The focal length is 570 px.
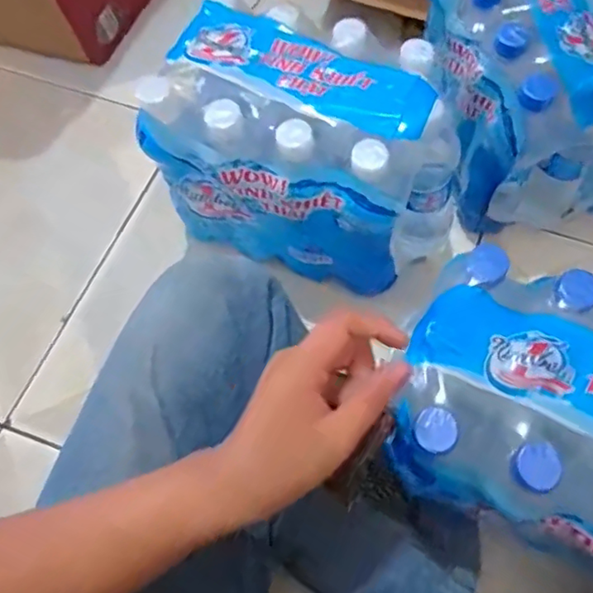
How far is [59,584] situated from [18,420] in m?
0.373

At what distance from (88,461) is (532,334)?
1.116 ft

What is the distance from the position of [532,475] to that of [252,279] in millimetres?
275

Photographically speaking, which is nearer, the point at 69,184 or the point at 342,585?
the point at 342,585

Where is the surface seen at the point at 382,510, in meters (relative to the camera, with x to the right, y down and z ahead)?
(0.072, 0.173, 0.476)

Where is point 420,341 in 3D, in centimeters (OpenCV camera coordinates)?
(8.6, 3.1, 39.1)

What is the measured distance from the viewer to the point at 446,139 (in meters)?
0.460

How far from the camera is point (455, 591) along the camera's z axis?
472mm

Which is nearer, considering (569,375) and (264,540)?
(569,375)

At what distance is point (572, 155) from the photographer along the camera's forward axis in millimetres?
515

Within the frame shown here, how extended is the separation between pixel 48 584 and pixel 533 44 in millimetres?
525

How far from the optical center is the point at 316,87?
46.5 cm

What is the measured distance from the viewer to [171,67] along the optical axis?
1.680ft

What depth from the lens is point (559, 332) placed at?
14.55 inches

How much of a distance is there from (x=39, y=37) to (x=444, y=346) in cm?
93.5

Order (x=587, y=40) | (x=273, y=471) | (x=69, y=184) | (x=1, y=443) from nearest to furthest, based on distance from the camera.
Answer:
1. (x=273, y=471)
2. (x=587, y=40)
3. (x=1, y=443)
4. (x=69, y=184)

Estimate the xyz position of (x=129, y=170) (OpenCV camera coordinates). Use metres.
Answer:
(-0.230, -0.178, 0.818)

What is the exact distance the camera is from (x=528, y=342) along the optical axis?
1.203 feet

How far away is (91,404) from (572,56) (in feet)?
1.645

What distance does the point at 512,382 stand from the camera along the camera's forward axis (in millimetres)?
364

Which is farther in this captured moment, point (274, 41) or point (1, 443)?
point (1, 443)

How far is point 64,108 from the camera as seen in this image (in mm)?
842

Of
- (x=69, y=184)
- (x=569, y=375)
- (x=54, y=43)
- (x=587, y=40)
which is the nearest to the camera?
(x=569, y=375)
